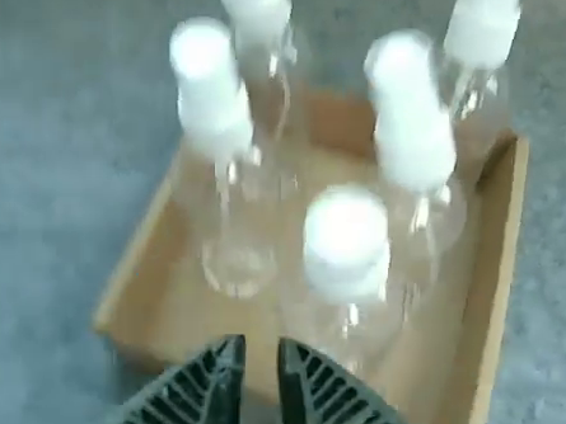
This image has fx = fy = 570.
Depth estimate for point x=539, y=163, please. In centimetres, please.
Answer:
31.1 cm from the camera.
does point x=561, y=222 sit closer to the lens than point x=487, y=284 does
Answer:
No.
Could you estimate how far point x=28, y=9 is from the camera (centimetres)?
Answer:
38.1 cm from the camera.
